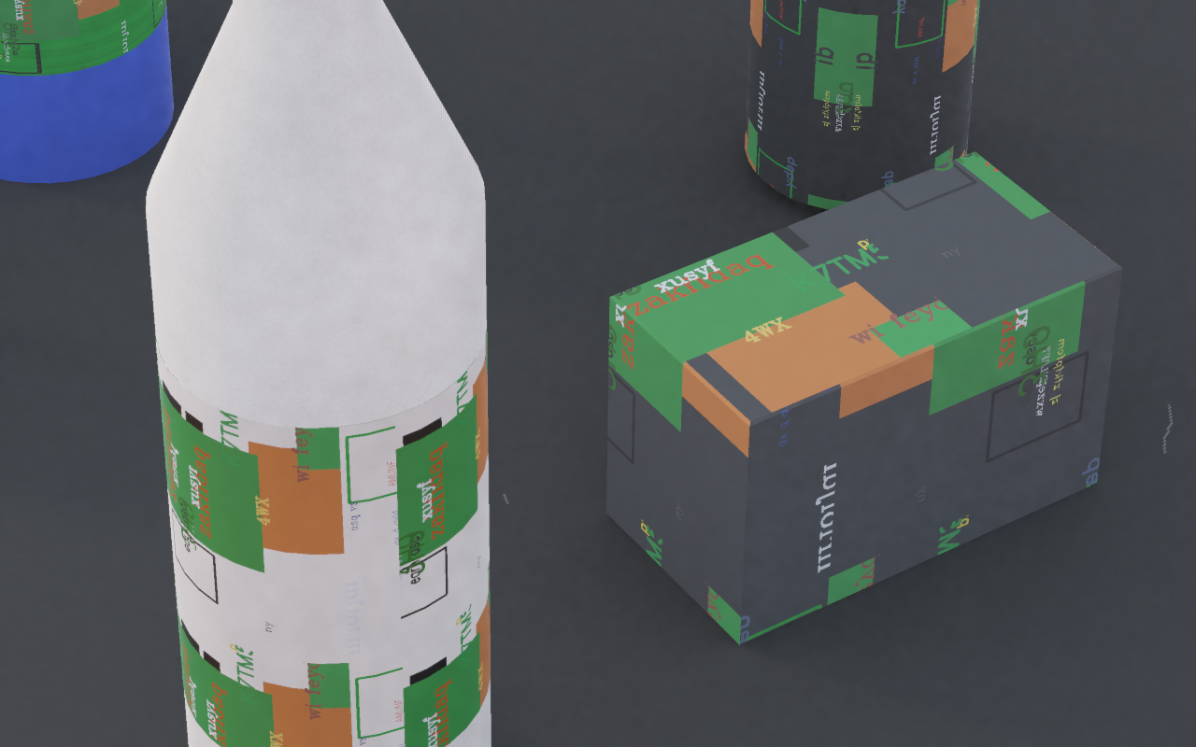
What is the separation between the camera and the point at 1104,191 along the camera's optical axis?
117.7cm

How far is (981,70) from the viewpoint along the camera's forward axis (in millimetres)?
1228

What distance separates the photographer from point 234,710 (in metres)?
0.91

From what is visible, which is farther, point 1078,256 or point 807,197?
point 807,197

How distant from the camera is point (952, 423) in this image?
1.01m

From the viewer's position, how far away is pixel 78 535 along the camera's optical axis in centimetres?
104.7

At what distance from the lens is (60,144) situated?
1167 mm

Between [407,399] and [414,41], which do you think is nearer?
[407,399]

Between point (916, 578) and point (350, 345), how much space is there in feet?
0.83

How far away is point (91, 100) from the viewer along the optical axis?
1161 millimetres

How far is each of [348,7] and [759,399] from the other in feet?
0.68

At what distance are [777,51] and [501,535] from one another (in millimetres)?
183

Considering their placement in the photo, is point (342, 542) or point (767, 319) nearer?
point (342, 542)

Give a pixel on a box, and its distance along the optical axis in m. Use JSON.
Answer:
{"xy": [858, 392], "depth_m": 0.985}

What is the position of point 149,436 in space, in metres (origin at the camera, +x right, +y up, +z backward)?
(-0.127, -0.018, -1.081)

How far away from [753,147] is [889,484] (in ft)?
0.61

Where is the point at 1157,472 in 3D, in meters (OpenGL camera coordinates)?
(0.157, -0.028, -1.072)

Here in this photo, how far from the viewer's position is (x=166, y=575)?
3.395ft
